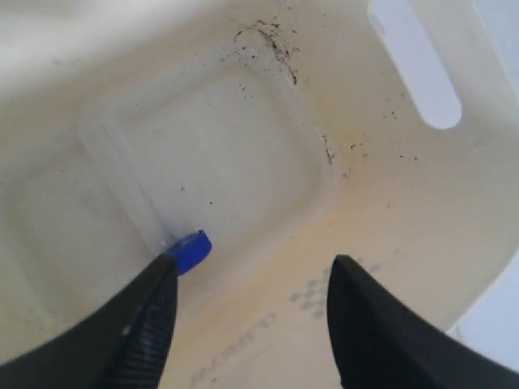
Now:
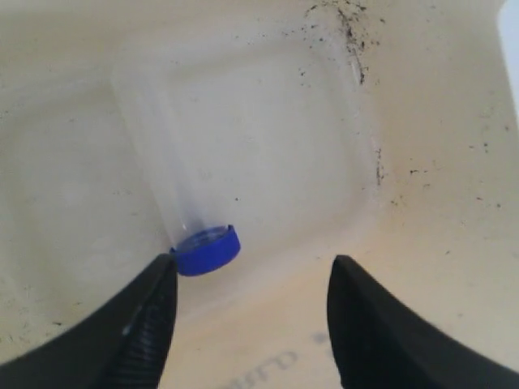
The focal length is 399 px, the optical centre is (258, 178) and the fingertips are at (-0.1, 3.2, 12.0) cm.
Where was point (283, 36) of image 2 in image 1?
[221, 62]
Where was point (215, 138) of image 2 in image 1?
[181, 159]
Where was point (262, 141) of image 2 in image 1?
[222, 151]
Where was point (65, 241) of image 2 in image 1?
[76, 270]
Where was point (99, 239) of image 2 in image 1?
[102, 263]
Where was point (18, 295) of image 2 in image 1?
[48, 319]
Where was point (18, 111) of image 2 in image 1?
[16, 173]
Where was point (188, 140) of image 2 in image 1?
[158, 166]
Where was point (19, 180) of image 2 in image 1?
[29, 227]
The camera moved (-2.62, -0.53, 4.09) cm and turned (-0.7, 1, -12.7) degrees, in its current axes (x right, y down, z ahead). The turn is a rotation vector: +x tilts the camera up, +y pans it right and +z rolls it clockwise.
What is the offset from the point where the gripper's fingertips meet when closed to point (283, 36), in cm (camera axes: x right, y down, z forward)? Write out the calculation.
Same point in image 1: (221, 62)
Lens distortion: small
With the camera's turn undone = (221, 62) rotated by (0.7, -1, 12.7) degrees = (241, 50)
Disparity in x = 241 - 283 = -42 px
Pixels from centre = 241 - 258 = -17 px
Depth = (focal length * move right - pixels from centre * move ahead) / disparity = (399 * (-2.62) - (-17) * 4.09) / (-42) = (-1045.38 - (-69.53)) / (-42) = -975.85 / (-42) = 23.2 cm
Right of the camera = (x - centre x) * depth / focal length = (283 - 258) * 23.2 / 399 = 1.5 cm
Down from the camera = (y - centre y) * depth / focal length = (36 - 178) * 23.2 / 399 = -8.3 cm
Offset = (right, down, depth) - fingertips = (1.5, -8.3, 23.2) - (-0.1, 3.2, 12.0) = (1.6, -11.5, 11.2) cm
Between the fingers? no
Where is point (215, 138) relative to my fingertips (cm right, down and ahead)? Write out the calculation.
Same point in image 1: (181, 159)
Lens distortion: small
With the camera's turn undone = (181, 159) rotated by (0.7, -1, 12.7) degrees = (180, 137)
Disparity in x = 180 - 215 = -35 px
Pixels from centre = 180 - 258 = -78 px
Depth = (focal length * move right - pixels from centre * move ahead) / disparity = (399 * (-2.62) - (-78) * 4.09) / (-35) = (-1045.38 - (-319.02)) / (-35) = -726.36 / (-35) = 20.8 cm
Right of the camera = (x - centre x) * depth / focal length = (215 - 258) * 20.8 / 399 = -2.2 cm
Down from the camera = (y - centre y) * depth / focal length = (138 - 178) * 20.8 / 399 = -2.1 cm
Offset = (right, down, depth) - fingertips = (-2.2, -2.1, 20.8) - (-0.1, 3.2, 12.0) = (-2.1, -5.3, 8.8) cm
Between the fingers? no
